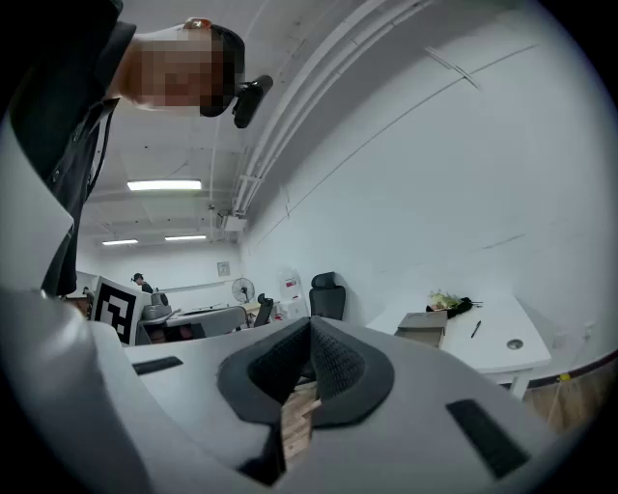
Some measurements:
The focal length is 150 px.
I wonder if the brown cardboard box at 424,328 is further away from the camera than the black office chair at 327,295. Nope
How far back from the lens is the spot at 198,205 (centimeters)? 335.7 centimeters
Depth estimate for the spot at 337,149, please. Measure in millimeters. 1401 millimeters
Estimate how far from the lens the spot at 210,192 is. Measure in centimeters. 243.0 centimeters
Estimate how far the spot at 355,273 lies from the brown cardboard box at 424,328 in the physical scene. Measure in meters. 0.812 meters
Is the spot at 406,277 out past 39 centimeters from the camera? Yep
